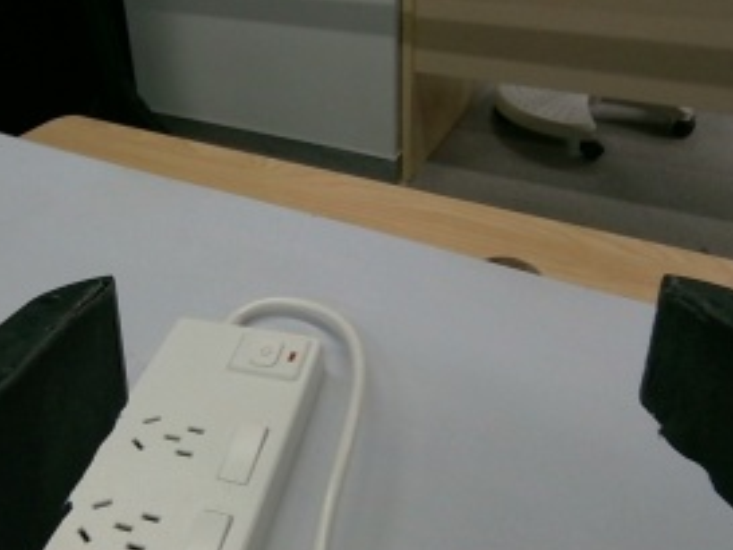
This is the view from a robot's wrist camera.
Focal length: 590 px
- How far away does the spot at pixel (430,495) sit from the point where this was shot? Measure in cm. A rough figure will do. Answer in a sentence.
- From where the picture was taken, the spot at pixel (430,495) is about 27 cm away.
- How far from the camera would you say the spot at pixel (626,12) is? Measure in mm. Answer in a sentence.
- The z-distance from the camera to the spot at pixel (626,12) is 1236 mm.
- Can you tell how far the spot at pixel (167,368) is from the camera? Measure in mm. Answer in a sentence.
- The range from the camera to the spot at pixel (167,368) is 298 mm.
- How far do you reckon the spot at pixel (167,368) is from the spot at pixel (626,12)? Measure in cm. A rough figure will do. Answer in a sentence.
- The real-world distance between the spot at pixel (167,368) and the spot at pixel (626,12) is approximately 129 cm.
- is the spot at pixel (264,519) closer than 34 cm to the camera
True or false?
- True.
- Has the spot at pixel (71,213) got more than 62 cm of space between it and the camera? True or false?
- False.
